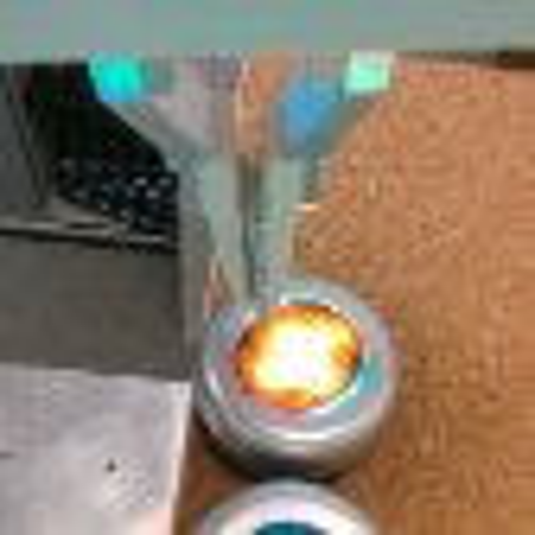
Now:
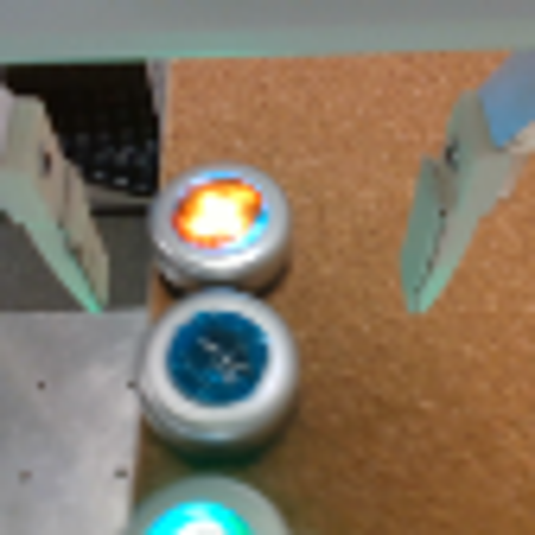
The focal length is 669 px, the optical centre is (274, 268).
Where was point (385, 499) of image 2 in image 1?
out of view
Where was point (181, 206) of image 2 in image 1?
[249, 340]
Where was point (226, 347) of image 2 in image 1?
out of view
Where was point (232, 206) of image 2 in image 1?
[321, 350]
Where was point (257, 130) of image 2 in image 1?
[341, 227]
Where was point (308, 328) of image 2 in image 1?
out of view
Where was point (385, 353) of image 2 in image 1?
out of view
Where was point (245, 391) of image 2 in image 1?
out of view
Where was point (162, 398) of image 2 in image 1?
out of view
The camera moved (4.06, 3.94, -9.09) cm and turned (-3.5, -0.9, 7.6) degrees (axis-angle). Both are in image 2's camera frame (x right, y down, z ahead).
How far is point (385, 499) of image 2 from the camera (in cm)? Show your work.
In image 1: out of view, so can't triangulate
Depth ≈ 28.2 cm
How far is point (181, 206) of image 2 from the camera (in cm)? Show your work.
In image 1: (249, 340)
Lens distortion: small
Corrected for the turn = (249, 340) rotated by (3.5, 0.9, -7.6) degrees = (267, 301)
Shift in y = 301 − 206 = 95 px
Pixels from centre = 301 − 268 = 33 px
Depth = (focal length × move down − pixels from centre × move ahead) / shift = (669 × 3.94 − 33 × (-9.09)) / 95 = (2635.86 − (-299.97)) / 95 = 2935.83 / 95 = 30.9 cm
